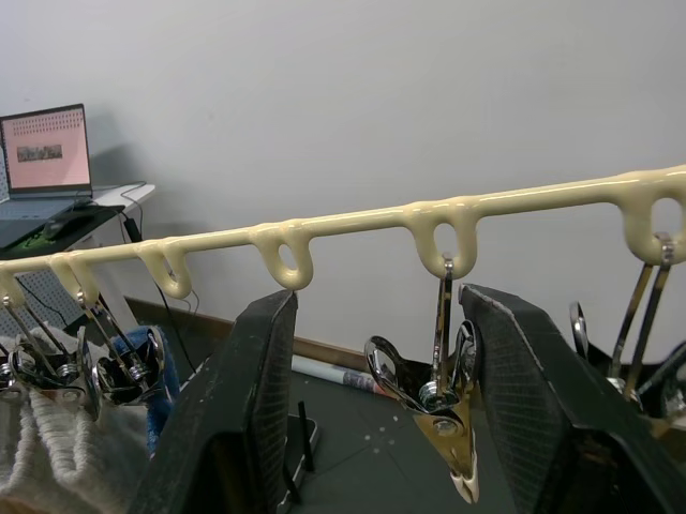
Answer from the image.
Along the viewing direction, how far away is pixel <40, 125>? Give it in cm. 103.8 centimetres
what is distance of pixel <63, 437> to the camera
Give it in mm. 149 millimetres
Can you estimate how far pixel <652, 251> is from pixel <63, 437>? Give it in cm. 19.3 centimetres
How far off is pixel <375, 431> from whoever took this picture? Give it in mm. 1033 millimetres
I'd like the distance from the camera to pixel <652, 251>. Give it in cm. 9.7 centimetres
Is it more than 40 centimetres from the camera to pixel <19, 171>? yes
